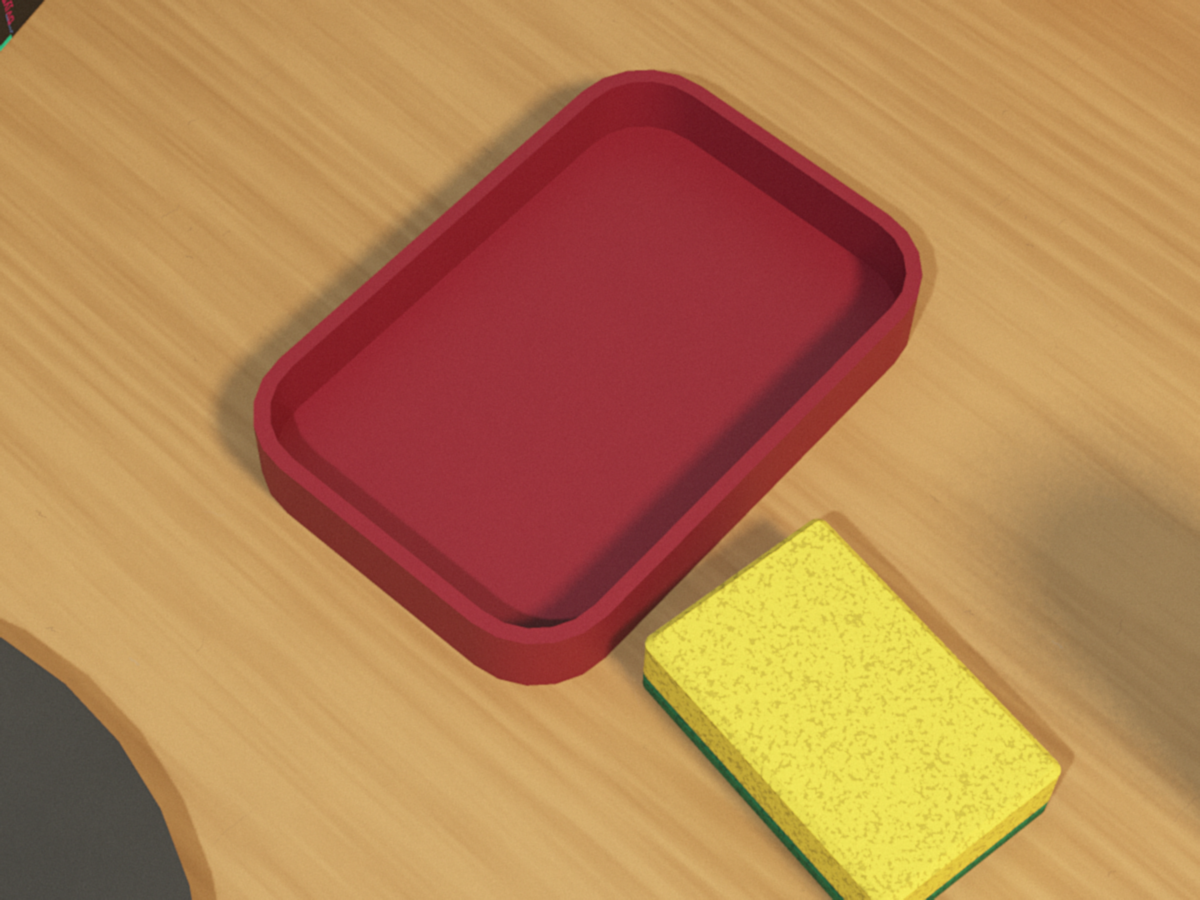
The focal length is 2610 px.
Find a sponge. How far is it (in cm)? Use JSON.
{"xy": [847, 723], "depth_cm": 63.1}
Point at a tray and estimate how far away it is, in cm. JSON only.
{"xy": [586, 373], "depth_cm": 70.8}
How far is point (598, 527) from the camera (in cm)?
68.3
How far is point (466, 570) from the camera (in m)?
0.676
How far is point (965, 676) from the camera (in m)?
0.638
